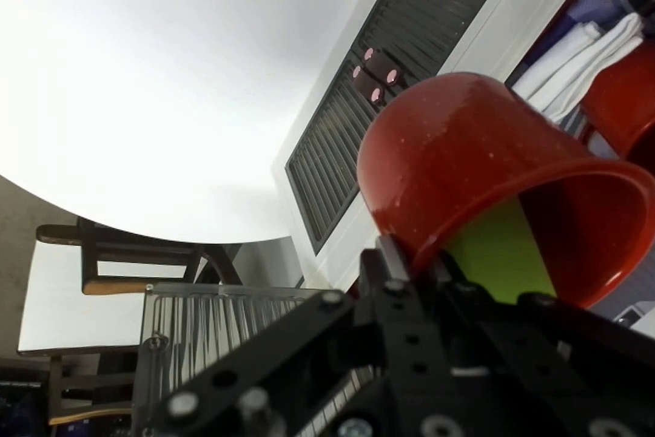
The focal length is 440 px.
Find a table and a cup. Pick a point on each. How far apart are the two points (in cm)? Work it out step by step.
Table: at (130, 115), depth ≈ 65.5 cm
Cup: at (464, 145), depth ≈ 14.9 cm
Gap across the image ≈ 35.1 cm
Depth gap = 65.5 - 14.9 = 50.6 cm
Straight-line distance = √(gap across the image² + depth gap²) = √(35.1² + 50.6²) = 61.6 cm
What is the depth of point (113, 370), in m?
1.483
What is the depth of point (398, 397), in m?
0.083
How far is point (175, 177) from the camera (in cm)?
75.3
